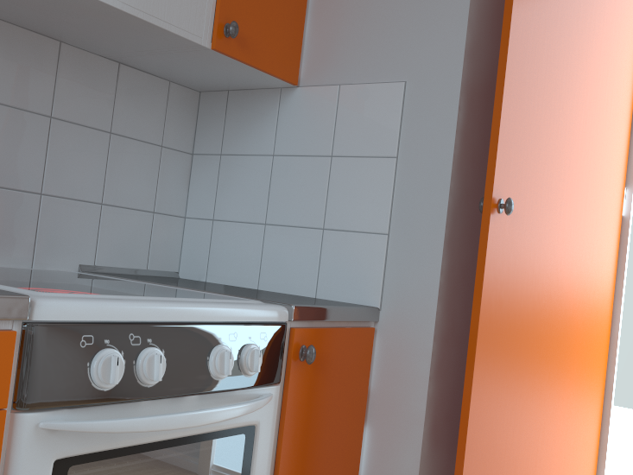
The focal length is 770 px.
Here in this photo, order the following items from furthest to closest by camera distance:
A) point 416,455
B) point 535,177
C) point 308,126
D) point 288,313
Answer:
point 308,126
point 535,177
point 416,455
point 288,313

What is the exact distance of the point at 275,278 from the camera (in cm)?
202

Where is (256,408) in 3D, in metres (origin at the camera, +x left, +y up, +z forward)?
(0.11, -0.31, 1.40)

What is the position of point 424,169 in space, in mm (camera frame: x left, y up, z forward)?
(-254, 160, 1812)

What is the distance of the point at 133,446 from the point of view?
1.21m

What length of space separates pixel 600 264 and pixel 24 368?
5.72ft

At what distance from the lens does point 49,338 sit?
105 cm

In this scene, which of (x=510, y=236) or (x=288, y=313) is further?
(x=510, y=236)

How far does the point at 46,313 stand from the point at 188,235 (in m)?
1.16

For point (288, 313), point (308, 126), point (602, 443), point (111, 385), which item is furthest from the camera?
point (602, 443)

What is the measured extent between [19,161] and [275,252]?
2.22 feet

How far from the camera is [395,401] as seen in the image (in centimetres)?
180

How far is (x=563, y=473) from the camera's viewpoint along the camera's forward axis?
7.05ft

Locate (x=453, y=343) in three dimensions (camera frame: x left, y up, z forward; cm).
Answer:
(-33, -25, 186)

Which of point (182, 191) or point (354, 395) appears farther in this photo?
point (182, 191)

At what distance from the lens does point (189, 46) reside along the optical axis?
1.74 meters

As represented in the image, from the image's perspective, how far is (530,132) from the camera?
1831 mm

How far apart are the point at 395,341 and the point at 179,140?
0.86 meters

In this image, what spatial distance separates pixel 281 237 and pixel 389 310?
0.37m

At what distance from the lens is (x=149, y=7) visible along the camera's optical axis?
5.21 feet

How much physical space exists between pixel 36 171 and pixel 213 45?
20.3 inches

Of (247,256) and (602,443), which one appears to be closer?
(247,256)

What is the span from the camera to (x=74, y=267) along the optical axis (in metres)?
1.90
